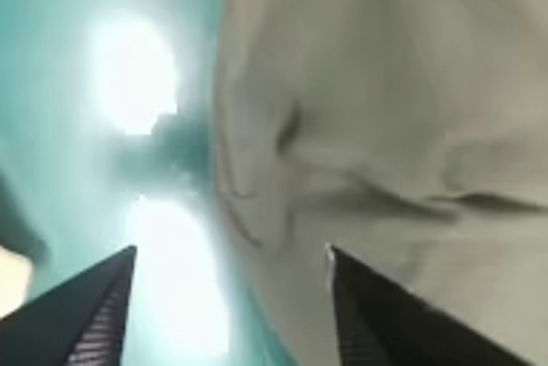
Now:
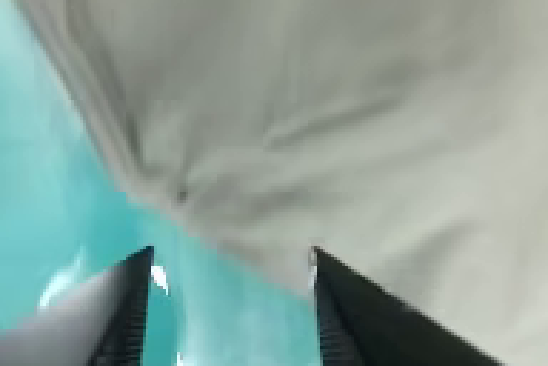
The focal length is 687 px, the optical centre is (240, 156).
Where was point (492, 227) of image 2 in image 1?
out of view
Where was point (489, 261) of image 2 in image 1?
out of view
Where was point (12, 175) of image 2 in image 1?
out of view
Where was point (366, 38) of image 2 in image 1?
out of view
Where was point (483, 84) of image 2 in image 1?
out of view
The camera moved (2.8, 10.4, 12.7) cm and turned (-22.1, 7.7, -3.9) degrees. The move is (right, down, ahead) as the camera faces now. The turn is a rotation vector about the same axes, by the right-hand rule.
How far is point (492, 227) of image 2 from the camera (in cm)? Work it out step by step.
In image 1: out of view, so can't triangulate
Estimated depth: about 29.9 cm
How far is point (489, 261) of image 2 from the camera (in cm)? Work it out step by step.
In image 1: out of view, so can't triangulate
Estimated depth: about 30.9 cm
